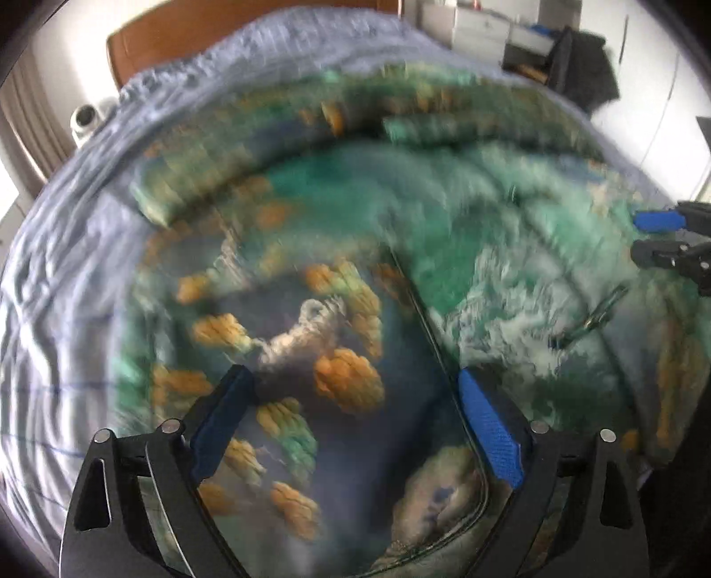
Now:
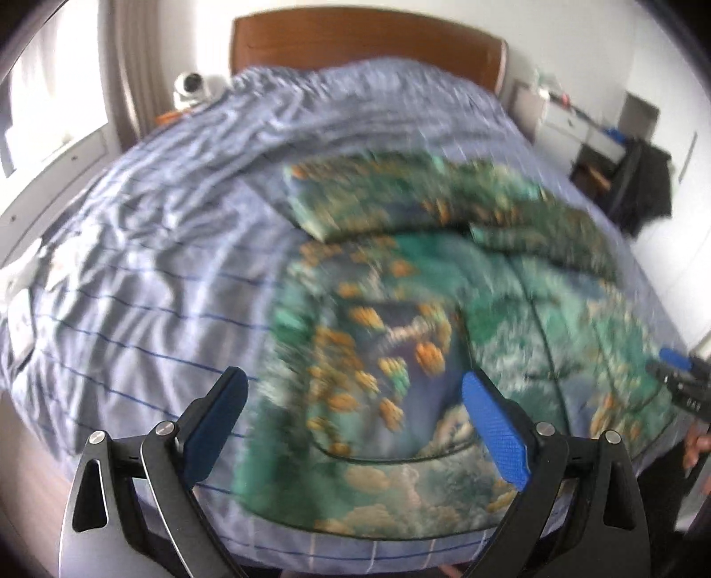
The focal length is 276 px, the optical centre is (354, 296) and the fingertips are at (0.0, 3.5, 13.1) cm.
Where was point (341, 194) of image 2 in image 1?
[186, 152]
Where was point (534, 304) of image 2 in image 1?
[522, 206]
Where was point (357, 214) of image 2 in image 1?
[204, 167]
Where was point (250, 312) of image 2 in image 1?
[106, 364]
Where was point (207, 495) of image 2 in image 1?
out of view
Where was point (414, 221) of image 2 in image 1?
[289, 143]
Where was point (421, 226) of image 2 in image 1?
[304, 146]
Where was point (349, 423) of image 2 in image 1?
[231, 536]
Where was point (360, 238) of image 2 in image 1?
[215, 198]
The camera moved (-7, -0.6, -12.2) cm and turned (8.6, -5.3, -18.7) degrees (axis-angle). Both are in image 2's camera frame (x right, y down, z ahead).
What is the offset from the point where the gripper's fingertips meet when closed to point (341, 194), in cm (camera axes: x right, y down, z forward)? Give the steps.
In image 1: (186, 152)
Lens distortion: too large to triangulate
Estimated depth: about 33.8 cm
Right of the camera: about -1.6 cm
Down from the camera: about -13.0 cm
Offset = (right, down, depth) - fingertips = (-1.6, -13.0, 33.8) - (0.0, 3.5, 13.1) = (-1.6, -16.5, 20.7) cm
Between the fingers? no
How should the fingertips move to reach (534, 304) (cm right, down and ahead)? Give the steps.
In image 1: (522, 206)
Lens distortion: too large to triangulate
Estimated depth: about 27.4 cm
Right of the camera: about 21.2 cm
Down from the camera: about 1.0 cm
Offset = (right, down, depth) - fingertips = (21.2, 1.0, 27.4) - (0.0, 3.5, 13.1) = (21.2, -2.5, 14.3) cm
Between the fingers? no
